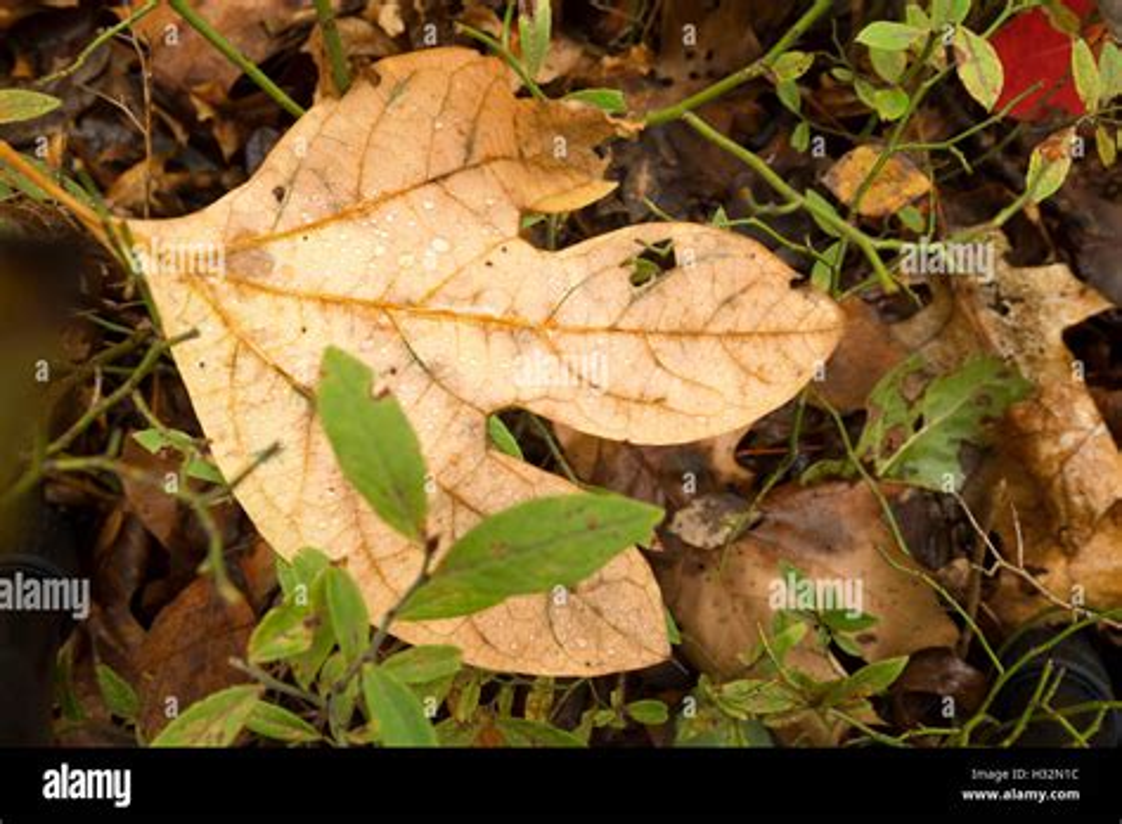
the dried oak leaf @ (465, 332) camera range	32.6 centimeters
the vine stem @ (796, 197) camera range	35.5 centimeters
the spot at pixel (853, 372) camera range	41.7 centimeters
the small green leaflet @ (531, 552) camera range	26.6 centimeters
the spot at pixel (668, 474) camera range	41.0 centimeters
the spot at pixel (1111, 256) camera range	42.5 centimeters
